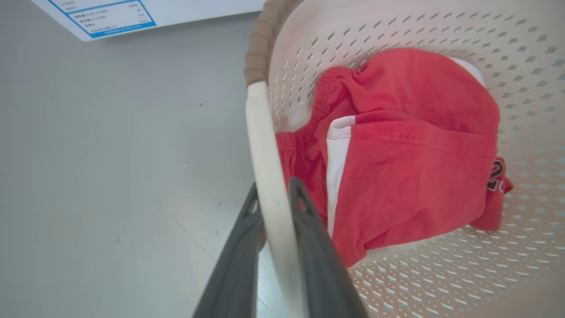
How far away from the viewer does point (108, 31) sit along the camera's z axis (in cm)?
21.2

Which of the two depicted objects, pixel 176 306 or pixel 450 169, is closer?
pixel 450 169

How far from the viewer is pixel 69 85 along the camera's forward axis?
22.3 centimetres

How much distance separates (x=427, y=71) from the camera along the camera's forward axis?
184 millimetres

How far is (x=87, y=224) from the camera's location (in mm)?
217

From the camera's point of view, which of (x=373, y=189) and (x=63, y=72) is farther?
(x=63, y=72)

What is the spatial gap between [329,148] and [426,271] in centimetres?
14.9

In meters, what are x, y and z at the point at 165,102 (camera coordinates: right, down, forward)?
(-0.126, -0.054, 0.230)

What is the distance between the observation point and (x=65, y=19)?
7.24 inches

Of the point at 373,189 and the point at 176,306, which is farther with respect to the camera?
the point at 176,306

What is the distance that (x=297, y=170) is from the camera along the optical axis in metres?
0.201

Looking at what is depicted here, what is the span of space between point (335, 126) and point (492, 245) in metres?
0.201

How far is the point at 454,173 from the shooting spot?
17.1cm

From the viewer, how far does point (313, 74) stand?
0.614 feet

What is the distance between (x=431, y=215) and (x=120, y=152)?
0.301 meters

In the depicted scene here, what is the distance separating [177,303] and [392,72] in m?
0.305

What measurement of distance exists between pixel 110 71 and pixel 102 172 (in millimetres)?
108

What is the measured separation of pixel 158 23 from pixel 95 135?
0.446 feet

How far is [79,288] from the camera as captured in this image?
213 millimetres

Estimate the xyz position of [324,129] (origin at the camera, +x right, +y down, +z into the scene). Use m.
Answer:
(0.037, -0.021, 0.190)

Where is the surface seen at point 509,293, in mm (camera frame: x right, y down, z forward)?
(183, 113, 161)
